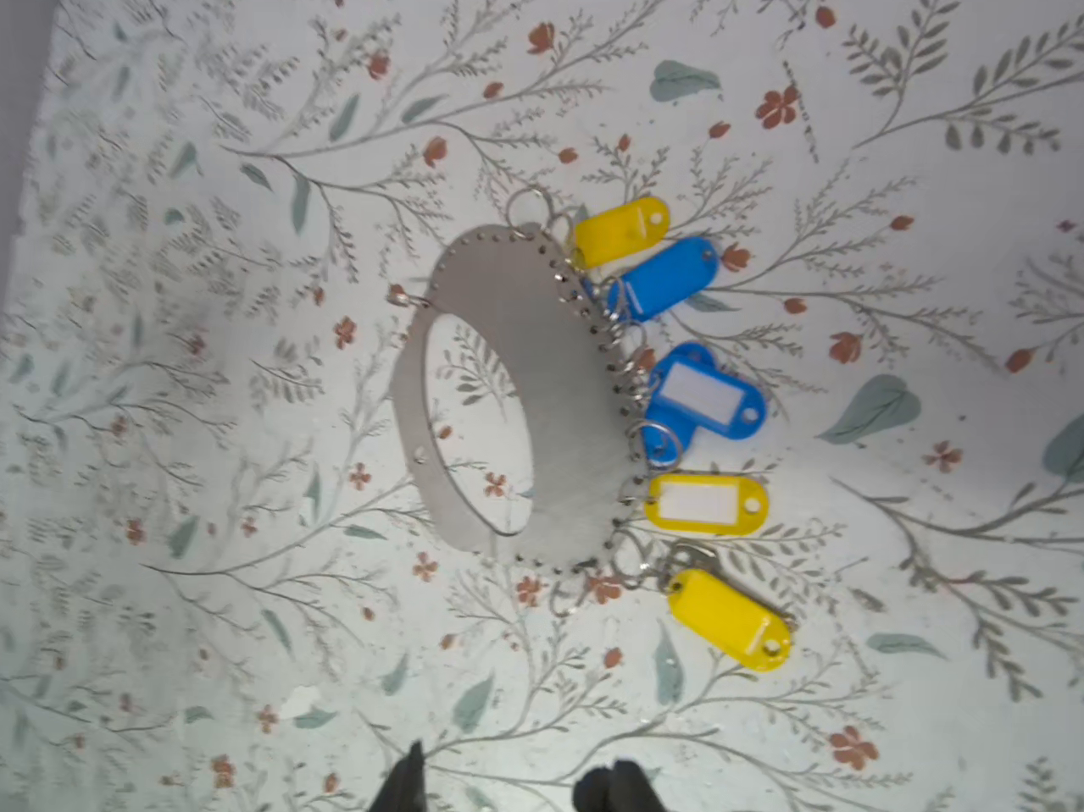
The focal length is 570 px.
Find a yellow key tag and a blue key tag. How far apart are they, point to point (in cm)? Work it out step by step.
Yellow key tag: pixel (719, 505), depth ~ 23.0 cm
Blue key tag: pixel (702, 395), depth ~ 23.5 cm
Gap across the image ~ 4.3 cm
Depth gap = 23.5 - 23.0 = 0.5 cm
Straight-line distance = sqrt(gap across the image**2 + depth gap**2) = sqrt(4.3**2 + 0.5**2) = 4.3 cm
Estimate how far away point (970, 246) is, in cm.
20.4
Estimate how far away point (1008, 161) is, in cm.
20.1
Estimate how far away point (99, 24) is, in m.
0.476
